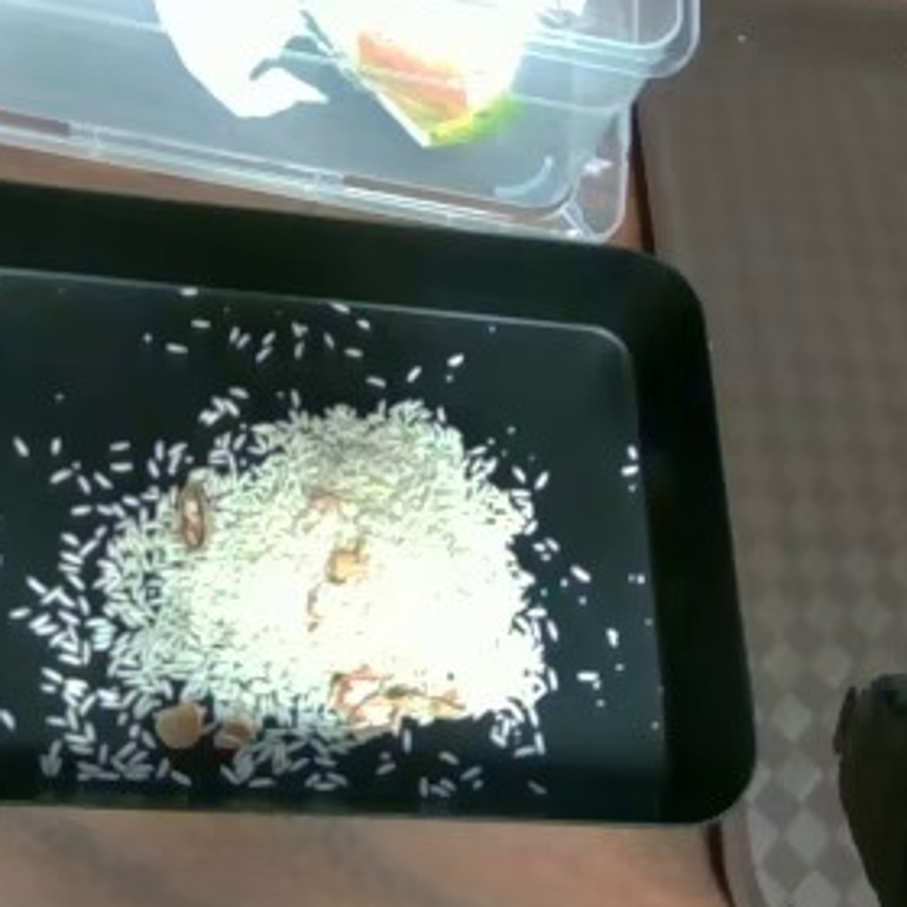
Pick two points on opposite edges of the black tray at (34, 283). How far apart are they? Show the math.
Physical size: about 18.9 cm
Edges: (247, 807), (309, 218)
Apparent size = sqrt((309 - 247)^2 + (807 - 218)^2) = 592 px
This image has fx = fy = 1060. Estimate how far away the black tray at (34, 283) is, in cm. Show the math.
Depth = focal length * physical size / apparent size = 1060 * 18.9 / 592 = 33.8 cm
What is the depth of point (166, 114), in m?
0.388
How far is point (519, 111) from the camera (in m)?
0.355
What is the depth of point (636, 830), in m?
0.322
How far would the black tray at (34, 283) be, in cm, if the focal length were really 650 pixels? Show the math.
Depth = focal length * physical size / apparent size = 650 * 18.9 / 592 = 20.8 cm
